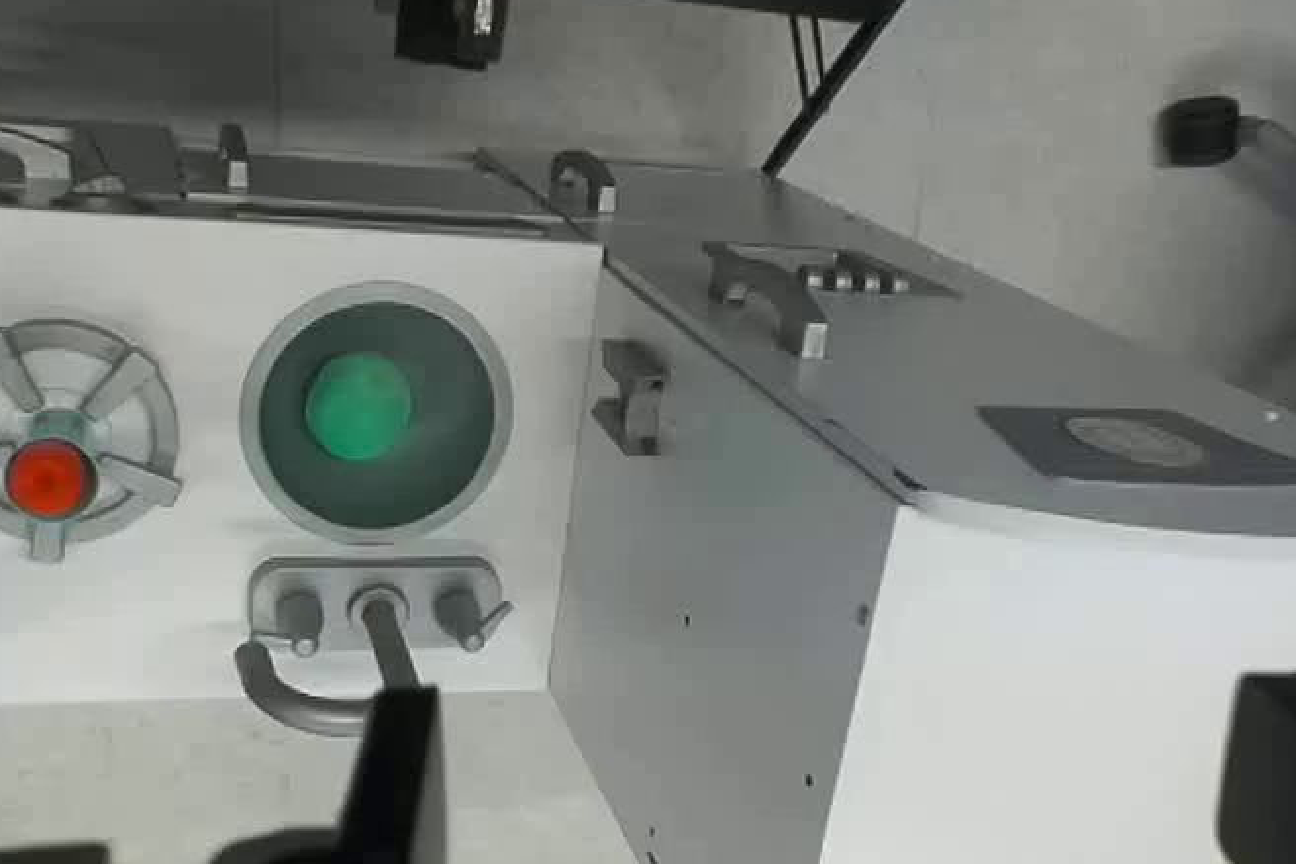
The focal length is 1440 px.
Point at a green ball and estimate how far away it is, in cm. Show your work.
Location: (359, 406)
Opposite edges: (358, 351), (358, 461)
Apparent size = 461 - 351 = 110 px
Physical size ≈ 6.6 cm
Distance = focal length * physical size / apparent size = 1440 * 6.6 / 110 = 86.4 cm
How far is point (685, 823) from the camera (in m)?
0.726
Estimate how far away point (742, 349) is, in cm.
68.8
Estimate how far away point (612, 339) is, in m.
0.843
